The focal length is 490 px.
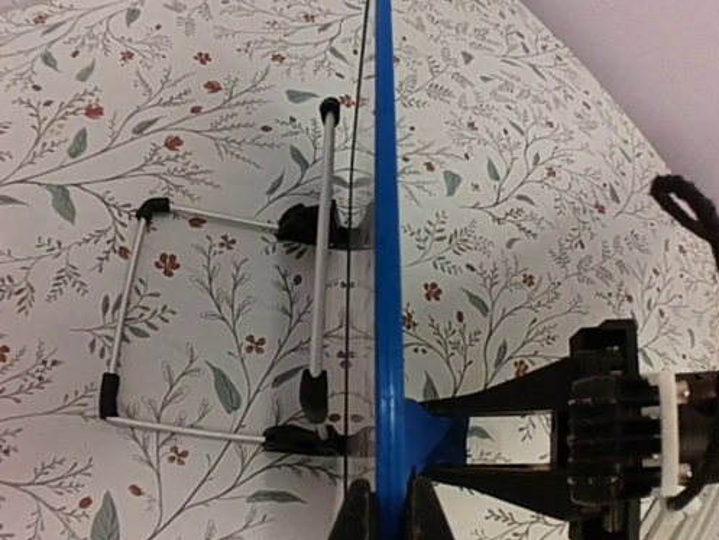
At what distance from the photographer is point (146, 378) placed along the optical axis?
274 mm

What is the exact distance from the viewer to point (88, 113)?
339mm

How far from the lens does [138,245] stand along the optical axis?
309mm

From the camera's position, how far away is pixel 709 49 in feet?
1.863

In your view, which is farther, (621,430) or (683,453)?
(683,453)

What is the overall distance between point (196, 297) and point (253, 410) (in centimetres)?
8.2

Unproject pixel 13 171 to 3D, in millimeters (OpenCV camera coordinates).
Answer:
(-253, -68, 295)

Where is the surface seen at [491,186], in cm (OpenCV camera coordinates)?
(12.8, -8.2, 46.5)

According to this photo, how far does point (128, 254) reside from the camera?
12.00 inches

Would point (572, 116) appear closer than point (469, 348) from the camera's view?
No

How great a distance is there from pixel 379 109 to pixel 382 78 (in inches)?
0.54

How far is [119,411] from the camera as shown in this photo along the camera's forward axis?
25.9 centimetres

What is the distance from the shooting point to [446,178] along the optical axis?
17.54 inches

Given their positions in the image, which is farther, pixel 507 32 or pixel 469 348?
pixel 507 32

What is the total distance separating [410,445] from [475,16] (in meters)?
0.640

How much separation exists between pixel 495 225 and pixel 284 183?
196 millimetres

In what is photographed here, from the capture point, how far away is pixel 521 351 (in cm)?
38.4
